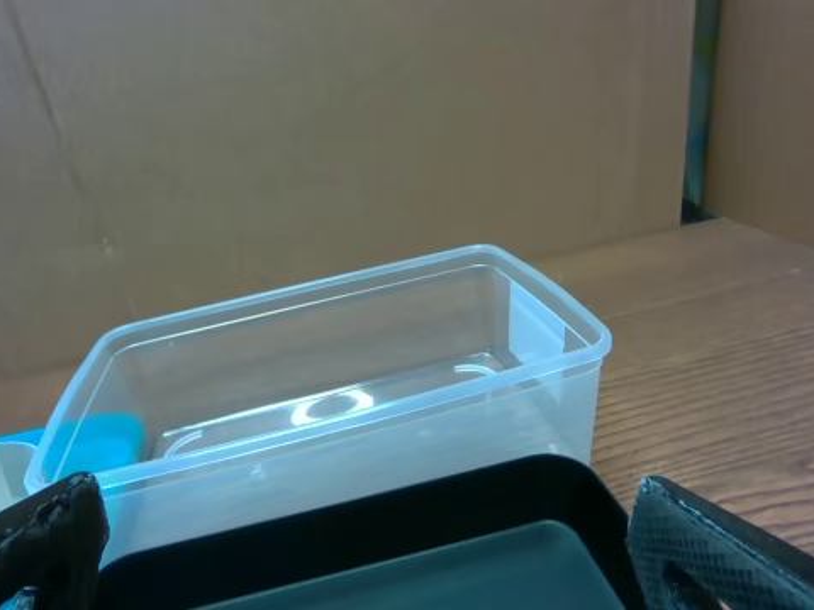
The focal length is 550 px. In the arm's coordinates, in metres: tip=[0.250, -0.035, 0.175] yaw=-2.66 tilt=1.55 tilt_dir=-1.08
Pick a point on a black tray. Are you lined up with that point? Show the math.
Black tray: pixel (507, 543)
Where the gripper would land if lowered vertically: below the image
Gap right in the image ≈ 0.046 m
Gap up in the image ≈ 0.144 m
Image right, in the arm's axes = (cos(yaw), sin(yaw)) = (cos(-2.66), sin(-2.66)) = (-0.886, -0.463)
Image up, in the arm's axes = (-sin(yaw), cos(yaw)) = (0.463, -0.886)
Move = gap right × image right + gap up × image up = 0.046 × (-0.886, -0.463) + 0.144 × (0.463, -0.886) = (0.026, -0.149) m
Target = tip + move = (0.250, -0.035) + (0.026, -0.149) = (0.276, -0.184) m
Length of the move = √(0.026² + (-0.149)²) = 0.151 m
Lined up (within 0.02 m)? 0.151 ≥ 0.02, so no
